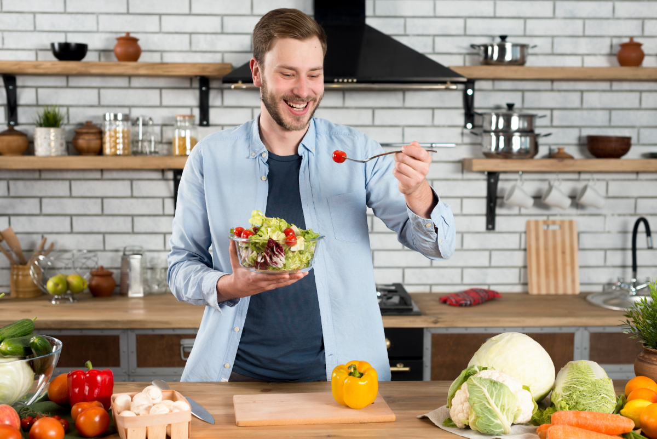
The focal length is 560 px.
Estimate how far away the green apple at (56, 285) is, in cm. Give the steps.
Opposite edges: (46, 285), (67, 285)
Actual size ≈ 11.4 cm
Size in pixels = 67 - 46 = 21 px
Distance = focal length · actual size / size in pixels = 560 · 11.4 / 21 = 304.0 cm
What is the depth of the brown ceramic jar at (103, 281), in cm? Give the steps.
Opposite edges: (101, 265), (101, 296)
Actual size ≈ 17.2 cm
Size in pixels = 296 - 265 = 31 px
Distance = focal length · actual size / size in pixels = 560 · 17.2 / 31 = 310.7 cm
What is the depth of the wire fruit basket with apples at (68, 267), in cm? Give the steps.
Opposite edges: (30, 267), (97, 267)
Actual size ≈ 36.2 cm
Size in pixels = 97 - 30 = 67 px
Distance = focal length · actual size / size in pixels = 560 · 36.2 / 67 = 302.6 cm
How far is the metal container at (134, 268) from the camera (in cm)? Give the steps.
Opposite edges: (133, 245), (132, 296)
Actual size ≈ 28.4 cm
Size in pixels = √((133 - 132)² + (296 - 245)²) = 51 px
Distance = focal length · actual size / size in pixels = 560 · 28.4 / 51 = 311.8 cm
